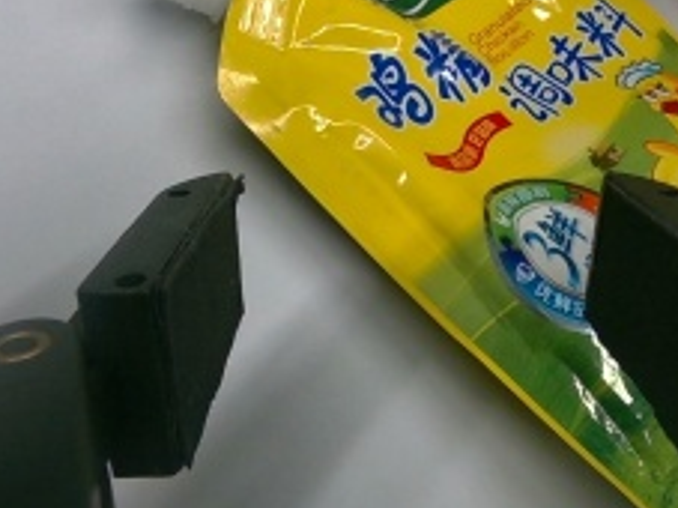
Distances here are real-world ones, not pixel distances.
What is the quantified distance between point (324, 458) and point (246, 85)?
0.079 m

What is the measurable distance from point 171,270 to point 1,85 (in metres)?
0.088

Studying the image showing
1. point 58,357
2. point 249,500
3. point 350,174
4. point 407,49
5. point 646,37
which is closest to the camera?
point 58,357

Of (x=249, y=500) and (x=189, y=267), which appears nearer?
(x=189, y=267)

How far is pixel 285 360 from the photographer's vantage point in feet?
0.431

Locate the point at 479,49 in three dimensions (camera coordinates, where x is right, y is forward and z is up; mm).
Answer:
(40, 181, 58)

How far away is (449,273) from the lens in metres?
0.133

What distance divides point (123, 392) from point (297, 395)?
0.058 m

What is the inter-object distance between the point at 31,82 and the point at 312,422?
0.093 meters

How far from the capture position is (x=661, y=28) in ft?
0.659

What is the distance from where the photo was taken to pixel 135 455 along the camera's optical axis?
78mm

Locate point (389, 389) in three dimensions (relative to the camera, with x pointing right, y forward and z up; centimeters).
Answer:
(1.1, 13.6, -2.8)

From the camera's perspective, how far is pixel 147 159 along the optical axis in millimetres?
141

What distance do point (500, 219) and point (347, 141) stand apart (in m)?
0.038

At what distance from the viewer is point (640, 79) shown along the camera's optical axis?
18.4cm

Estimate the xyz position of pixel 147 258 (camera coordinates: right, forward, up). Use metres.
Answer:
(-0.023, 0.079, -0.001)

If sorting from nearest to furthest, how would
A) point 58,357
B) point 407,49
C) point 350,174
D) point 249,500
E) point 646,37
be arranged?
point 58,357
point 249,500
point 350,174
point 407,49
point 646,37

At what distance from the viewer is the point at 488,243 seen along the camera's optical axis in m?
0.137

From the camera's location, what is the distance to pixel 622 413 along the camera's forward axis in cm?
12.8

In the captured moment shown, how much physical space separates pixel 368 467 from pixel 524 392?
0.034 metres

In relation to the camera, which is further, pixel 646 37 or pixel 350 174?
pixel 646 37

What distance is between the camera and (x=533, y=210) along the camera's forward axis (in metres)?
0.147

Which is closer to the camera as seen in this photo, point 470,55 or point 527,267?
point 527,267
